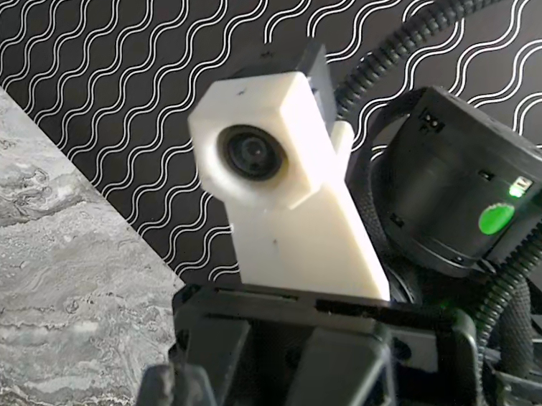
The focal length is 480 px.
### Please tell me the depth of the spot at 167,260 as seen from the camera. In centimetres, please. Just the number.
75.9

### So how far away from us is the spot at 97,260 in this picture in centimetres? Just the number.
58.7

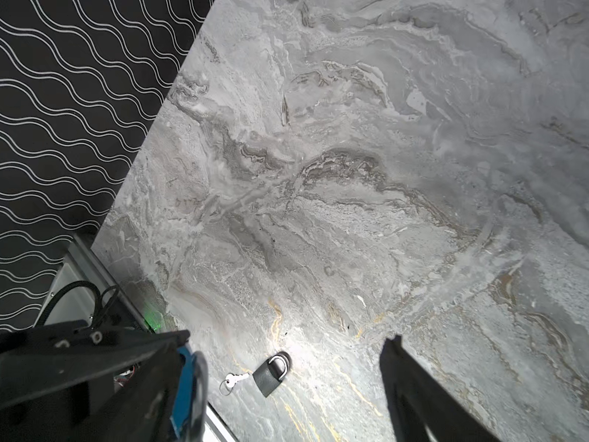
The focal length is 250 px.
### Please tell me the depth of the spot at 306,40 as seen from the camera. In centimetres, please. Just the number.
40.0

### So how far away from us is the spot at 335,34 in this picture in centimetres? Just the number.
38.2

